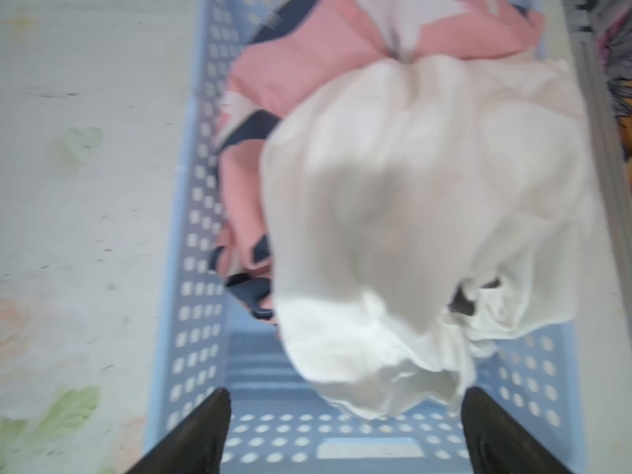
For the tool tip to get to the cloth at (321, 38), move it 1.5 centimeters left, 12.7 centimeters up and 16.2 centimeters forward.
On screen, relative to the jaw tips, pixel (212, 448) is lower.
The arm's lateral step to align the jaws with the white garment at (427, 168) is 4.4 centimeters right.
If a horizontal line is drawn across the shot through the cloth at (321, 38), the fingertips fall below it.
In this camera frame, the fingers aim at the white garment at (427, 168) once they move up.
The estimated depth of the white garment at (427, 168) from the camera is 14.0 centimeters.
